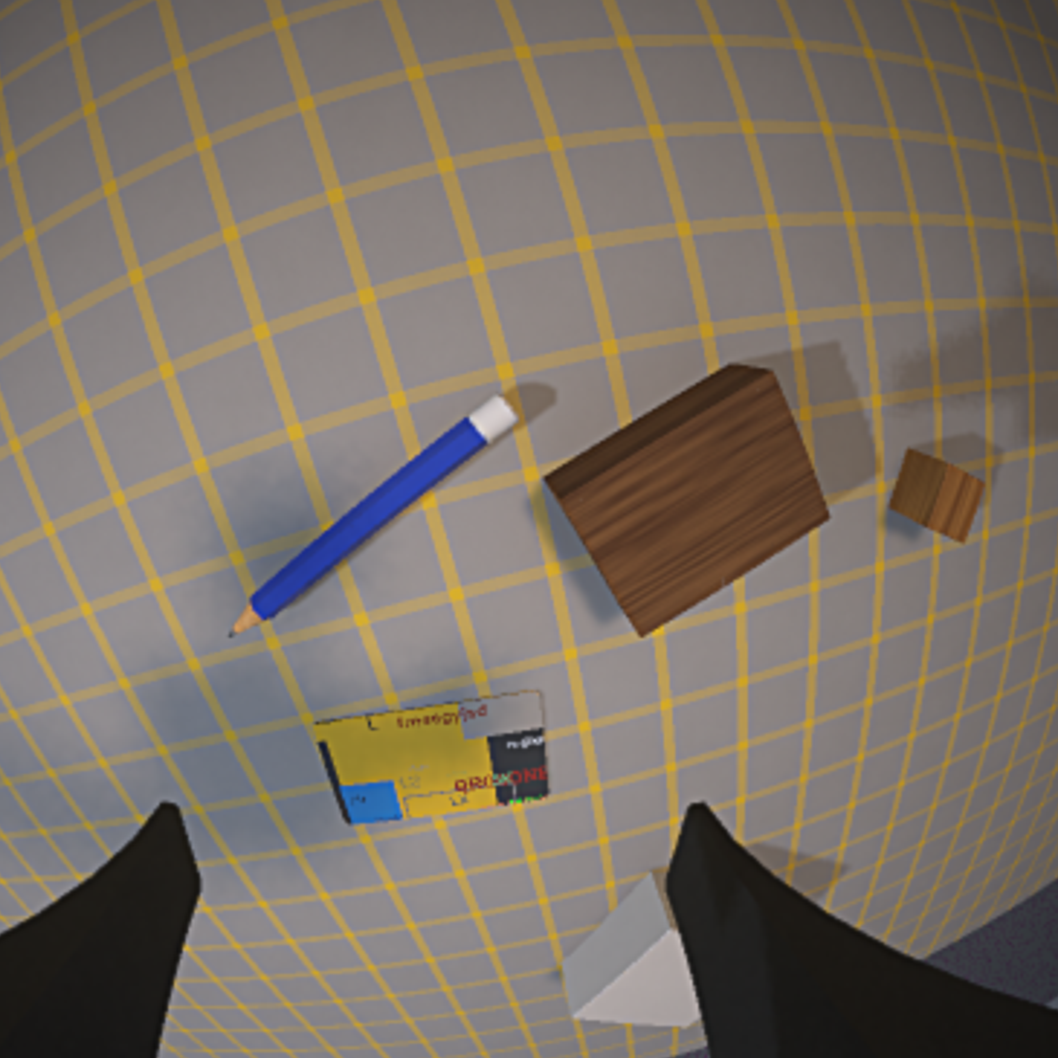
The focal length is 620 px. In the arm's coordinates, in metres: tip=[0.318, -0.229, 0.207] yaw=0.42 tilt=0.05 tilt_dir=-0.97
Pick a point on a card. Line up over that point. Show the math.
Card: pixel (436, 757)
Where the gripper would land: (430, 543)
Error right in the image: about 0.002 m
Error up in the image: about -0.086 m
Image right, in the arm's axes = (cos(yaw), sin(yaw)) = (cos(0.42), sin(0.42)) = (0.913, 0.408)
Image up, in the arm's axes = (-sin(yaw), cos(yaw)) = (-0.408, 0.913)
Move = error right * image right + error up * image up = 0.002 * (0.913, 0.408) + (-0.086) * (-0.408, 0.913) = (0.037, -0.078) m
Goal = tip + move = (0.318, -0.229) + (0.037, -0.078) = (0.355, -0.307) m
Distance to move = sqrt(0.037^2 + (-0.078)^2) = 0.086 m
Lined up already (within 0.02 m)? 0.086 >= 0.02, so no
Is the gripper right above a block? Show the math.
Block: pixel (691, 494)
Where the gripper would land: (430, 543)
Error right in the image: about 0.074 m
Error up in the image: about 0.025 m
Image right, in the arm's axes = (cos(yaw), sin(yaw)) = (cos(0.42), sin(0.42)) = (0.913, 0.408)
Image up, in the arm's axes = (-sin(yaw), cos(yaw)) = (-0.408, 0.913)
Move = error right * image right + error up * image up = 0.074 * (0.913, 0.408) + 0.025 * (-0.408, 0.913) = (0.057, 0.053) m
Goal = tip + move = (0.318, -0.229) + (0.057, 0.053) = (0.375, -0.176) m
Distance to move = sqrt(0.057^2 + 0.053^2) = 0.078 m
Lined up (within 0.02 m)? 0.078 >= 0.02, so no
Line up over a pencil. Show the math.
Pencil: pixel (378, 508)
Where the gripper would land: (430, 543)
Error right in the image: about -0.016 m
Error up in the image: about 0.015 m
Image right, in the arm's axes = (cos(yaw), sin(yaw)) = (cos(0.42), sin(0.42)) = (0.913, 0.408)
Image up, in the arm's axes = (-sin(yaw), cos(yaw)) = (-0.408, 0.913)
Move = error right * image right + error up * image up = -0.016 * (0.913, 0.408) + 0.015 * (-0.408, 0.913) = (-0.021, 0.007) m
Goal = tip + move = (0.318, -0.229) + (-0.021, 0.007) = (0.297, -0.222) m
Distance to move = sqrt((-0.021)^2 + 0.007^2) = 0.022 m
Lined up already (within 0.02 m)? 0.022 >= 0.02, so no
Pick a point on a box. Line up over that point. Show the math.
Box: pixel (633, 963)
Where the gripper would land: (430, 543)
Error right in the image: about 0.093 m
Error up in the image: about -0.187 m
Image right, in the arm's axes = (cos(yaw), sin(yaw)) = (cos(0.42), sin(0.42)) = (0.913, 0.408)
Image up, in the arm's axes = (-sin(yaw), cos(yaw)) = (-0.408, 0.913)
Move = error right * image right + error up * image up = 0.093 * (0.913, 0.408) + (-0.187) * (-0.408, 0.913) = (0.161, -0.133) m
Goal = tip + move = (0.318, -0.229) + (0.161, -0.133) = (0.479, -0.362) m
Distance to move = sqrt(0.161^2 + (-0.133)^2) = 0.209 m
Lined up already (within 0.02 m)? 0.209 >= 0.02, so no
